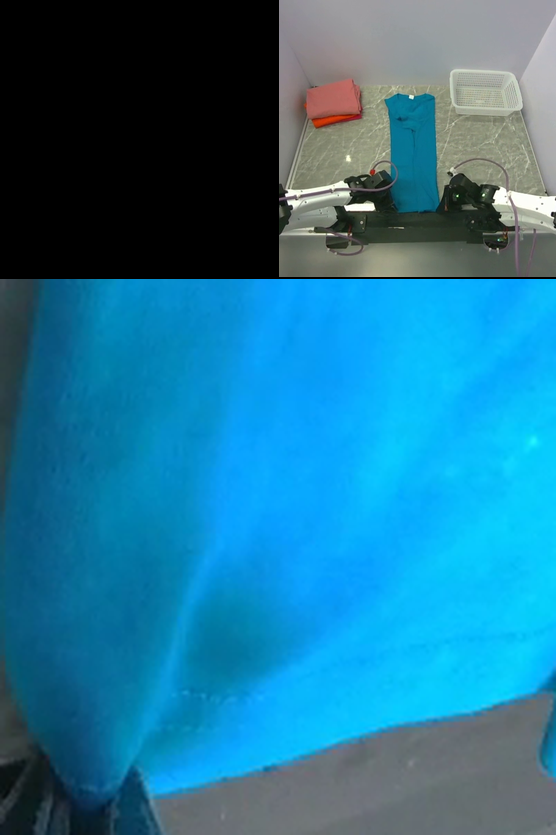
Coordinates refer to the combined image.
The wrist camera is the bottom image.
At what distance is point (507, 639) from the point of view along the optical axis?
176 mm

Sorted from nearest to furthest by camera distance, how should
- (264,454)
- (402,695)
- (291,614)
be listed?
(264,454)
(291,614)
(402,695)

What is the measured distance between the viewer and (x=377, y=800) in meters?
0.21

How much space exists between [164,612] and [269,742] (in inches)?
1.76

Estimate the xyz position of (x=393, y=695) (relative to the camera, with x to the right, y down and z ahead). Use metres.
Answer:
(0.018, 0.022, 0.170)

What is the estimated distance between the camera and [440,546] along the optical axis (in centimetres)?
14.9

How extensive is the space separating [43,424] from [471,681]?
102 millimetres

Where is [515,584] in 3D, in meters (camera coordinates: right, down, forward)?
(0.035, 0.004, 0.166)

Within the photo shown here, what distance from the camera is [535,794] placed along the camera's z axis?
0.842 ft

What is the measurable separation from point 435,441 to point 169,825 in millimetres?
79

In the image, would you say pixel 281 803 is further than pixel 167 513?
Yes

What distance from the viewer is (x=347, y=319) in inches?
4.39

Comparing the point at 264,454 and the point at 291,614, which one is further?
the point at 291,614

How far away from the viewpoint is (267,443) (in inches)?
4.62

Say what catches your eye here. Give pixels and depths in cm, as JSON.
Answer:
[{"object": "teal-blue t-shirt", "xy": [471, 368], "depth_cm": 12.9}]

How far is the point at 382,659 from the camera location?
161 millimetres

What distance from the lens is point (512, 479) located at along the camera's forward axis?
0.15 metres

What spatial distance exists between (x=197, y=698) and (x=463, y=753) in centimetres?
9.1
